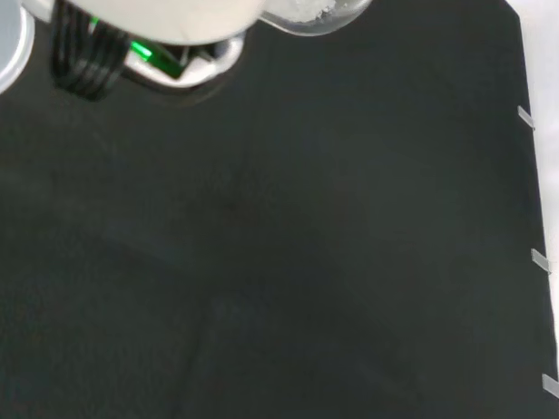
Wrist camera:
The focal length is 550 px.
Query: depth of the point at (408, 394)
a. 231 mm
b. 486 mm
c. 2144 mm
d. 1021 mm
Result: b
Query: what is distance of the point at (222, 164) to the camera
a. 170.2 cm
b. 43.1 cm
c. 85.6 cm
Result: b
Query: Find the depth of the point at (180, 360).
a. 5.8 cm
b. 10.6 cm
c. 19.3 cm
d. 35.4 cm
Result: d
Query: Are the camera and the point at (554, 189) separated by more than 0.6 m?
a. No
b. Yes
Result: b
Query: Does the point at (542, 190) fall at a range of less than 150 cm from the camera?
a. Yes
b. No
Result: a
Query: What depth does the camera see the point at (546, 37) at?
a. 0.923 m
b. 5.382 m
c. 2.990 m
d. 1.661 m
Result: a
